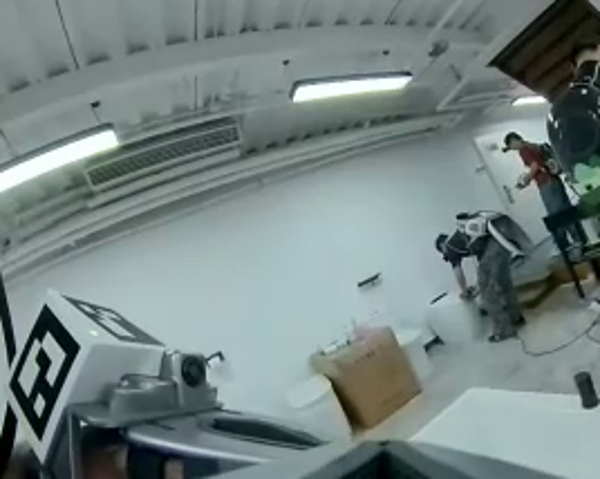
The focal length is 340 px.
The camera's distance to the spot at (x=383, y=233) comes out to 10.8 ft.
Taking depth into account, the spot at (x=92, y=81) and the spot at (x=133, y=171) are 2.8 ft apart.
Relative to the camera, the spot at (x=439, y=352) sits at a depth of 9.3 ft.
In camera coordinates, the spot at (x=323, y=325) has a depth of 9.4 ft.
The spot at (x=92, y=81) has a depth from the camera of 5.1 ft.
